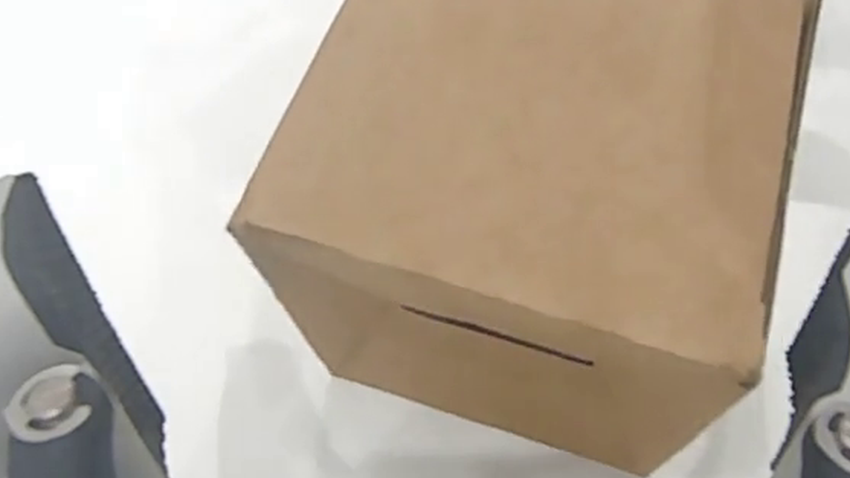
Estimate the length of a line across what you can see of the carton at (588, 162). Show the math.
True size ≈ 7.8 cm
Edges: (295, 93), (784, 208)
Size in the image = √((784 − 295)² + (208 − 93)²) = 502 px
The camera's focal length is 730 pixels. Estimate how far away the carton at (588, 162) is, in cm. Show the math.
Depth = focal length × true size / size in the image = 730 × 7.8 / 502 = 11.3 cm
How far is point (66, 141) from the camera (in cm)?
21.7
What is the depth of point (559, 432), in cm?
15.9
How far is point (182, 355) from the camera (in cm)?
18.3
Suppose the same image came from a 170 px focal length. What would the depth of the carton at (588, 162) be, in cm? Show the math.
Depth = focal length × true size / size in the image = 170 × 7.8 / 502 = 2.6 cm
